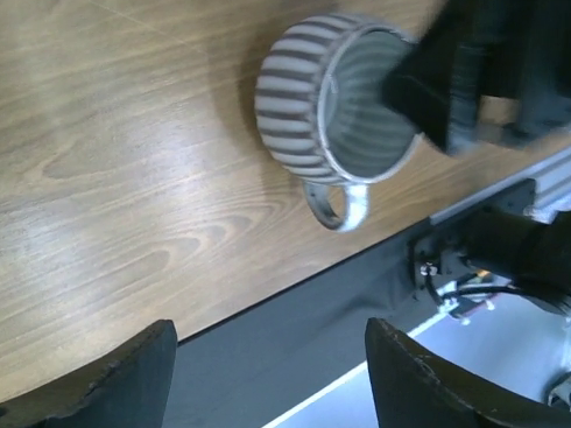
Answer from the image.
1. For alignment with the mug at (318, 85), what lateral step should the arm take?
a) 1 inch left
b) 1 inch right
b
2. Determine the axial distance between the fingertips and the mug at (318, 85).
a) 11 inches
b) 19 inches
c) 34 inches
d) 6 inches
d
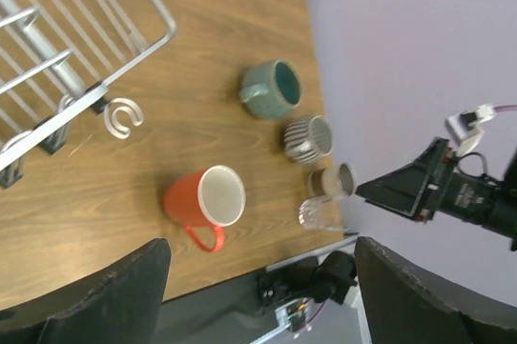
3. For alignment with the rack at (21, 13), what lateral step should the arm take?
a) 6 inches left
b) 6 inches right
a
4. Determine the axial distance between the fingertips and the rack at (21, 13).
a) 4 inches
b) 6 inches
b
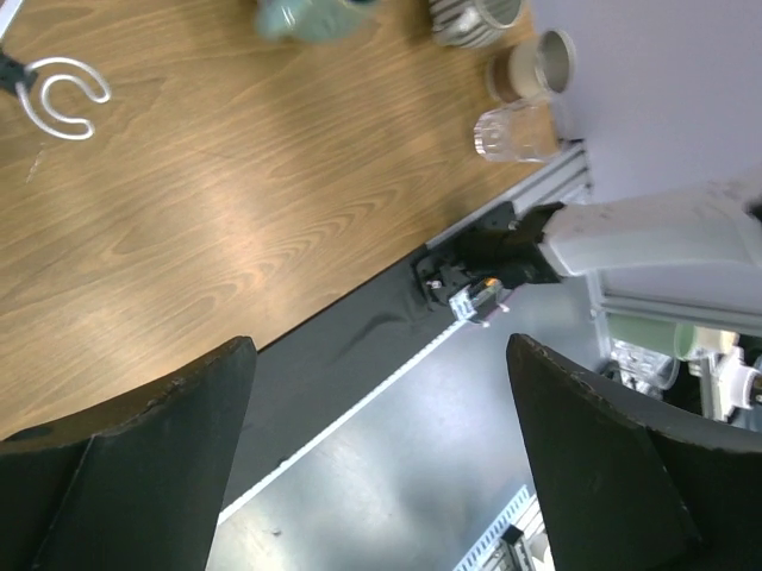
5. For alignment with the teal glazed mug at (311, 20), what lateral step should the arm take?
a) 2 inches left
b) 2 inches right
a
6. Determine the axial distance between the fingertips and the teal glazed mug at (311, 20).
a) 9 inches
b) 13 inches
b
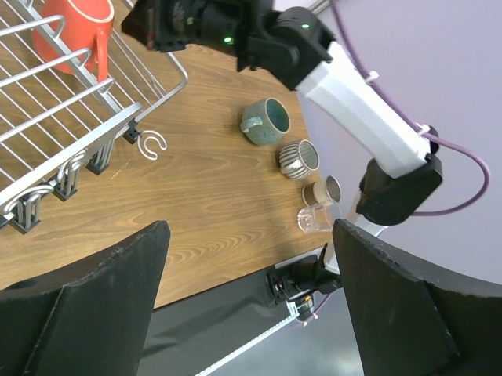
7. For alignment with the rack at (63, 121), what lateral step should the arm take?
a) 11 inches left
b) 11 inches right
a
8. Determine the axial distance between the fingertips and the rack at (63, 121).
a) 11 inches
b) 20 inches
a
